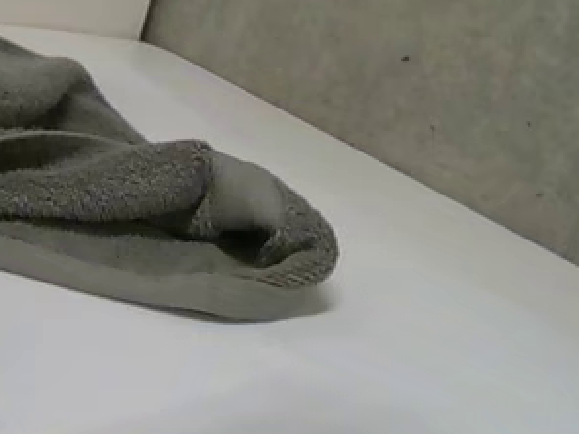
**What distance separates the surface at (521, 2) from the camera?
A) 0.67 meters
B) 1.00 meters**
A

**How far is the surface at (472, 233) from me, looking through this camera?
A) 0.31 meters
B) 0.65 meters**
B

**From the camera, how far is the surface at (208, 270)?
A) 0.36 meters
B) 0.70 meters
C) 1.35 meters
D) 0.19 meters**
A

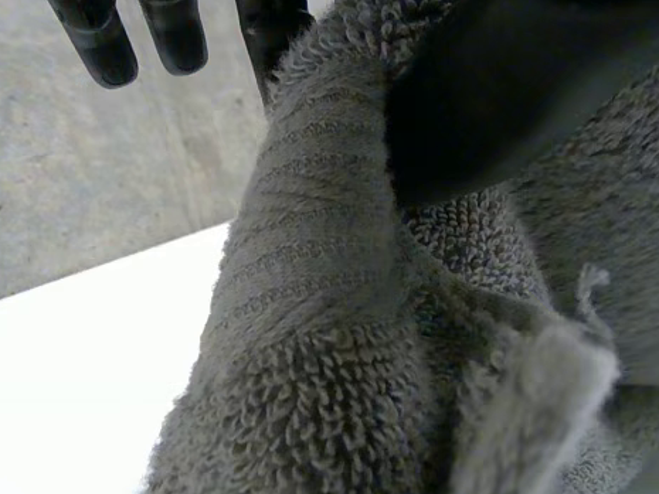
**What distance separates the surface at (82, 231) from the camera?
A) 0.68 meters
B) 1.25 meters**
A

**How far is the surface at (184, 290) from me, looking through this camera?
A) 1.22 meters
B) 0.81 meters
C) 1.83 meters
D) 0.54 meters**
D

**From the camera, how far is the surface at (114, 368)?
A) 0.42 meters
B) 0.83 meters
C) 1.62 meters**
A

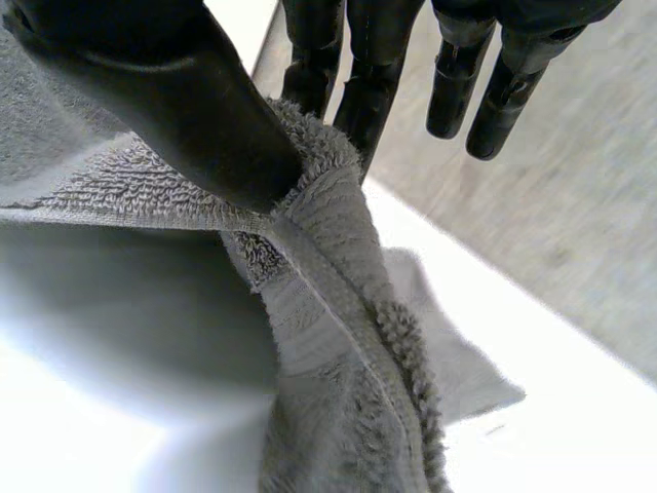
**What distance separates the surface at (620, 131) from the camera?
A) 0.53 meters
B) 0.29 meters**
A

**How far is the surface at (636, 202) from me, looking through this camera?
A) 0.17 meters
B) 0.53 meters
C) 0.30 meters
D) 0.09 meters**
B

**From the camera, how far is the surface at (451, 187)?
A) 2.60 meters
B) 0.69 meters
C) 1.34 meters
D) 5.06 meters**
B

